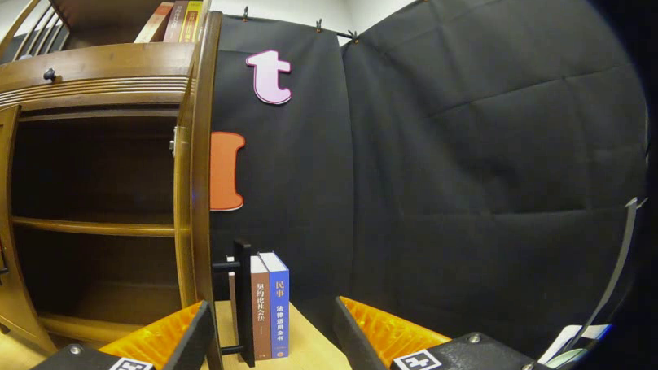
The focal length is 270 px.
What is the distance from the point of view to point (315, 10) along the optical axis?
1775 millimetres

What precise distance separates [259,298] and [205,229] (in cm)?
42.8

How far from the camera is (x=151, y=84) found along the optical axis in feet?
1.109

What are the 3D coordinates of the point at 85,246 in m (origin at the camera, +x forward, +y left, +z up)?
(0.551, 0.773, -0.245)

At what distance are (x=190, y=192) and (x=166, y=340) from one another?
93 millimetres

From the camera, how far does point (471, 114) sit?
701 mm

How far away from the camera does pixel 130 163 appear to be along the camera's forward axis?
1.987 feet

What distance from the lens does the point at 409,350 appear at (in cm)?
8.8

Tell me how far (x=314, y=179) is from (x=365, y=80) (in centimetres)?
56.9

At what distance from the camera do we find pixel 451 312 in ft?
2.220

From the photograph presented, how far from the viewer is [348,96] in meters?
1.200

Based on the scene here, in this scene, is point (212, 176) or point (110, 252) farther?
point (212, 176)

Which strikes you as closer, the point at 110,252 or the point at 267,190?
the point at 110,252

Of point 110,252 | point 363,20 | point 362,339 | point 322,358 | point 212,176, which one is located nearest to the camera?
point 362,339

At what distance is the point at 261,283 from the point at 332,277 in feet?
2.160

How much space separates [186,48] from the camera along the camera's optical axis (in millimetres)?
374

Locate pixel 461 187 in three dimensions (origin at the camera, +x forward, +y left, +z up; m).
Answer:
(0.737, -0.414, -0.010)

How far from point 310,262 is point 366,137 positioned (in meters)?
0.645

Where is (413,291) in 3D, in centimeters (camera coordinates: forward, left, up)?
(82.5, -31.8, -41.6)

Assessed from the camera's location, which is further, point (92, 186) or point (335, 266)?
point (335, 266)

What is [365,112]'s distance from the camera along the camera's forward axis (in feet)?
3.651

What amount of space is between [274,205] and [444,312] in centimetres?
78.0

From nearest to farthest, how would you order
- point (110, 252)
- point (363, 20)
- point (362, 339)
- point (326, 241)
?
point (362, 339), point (110, 252), point (326, 241), point (363, 20)
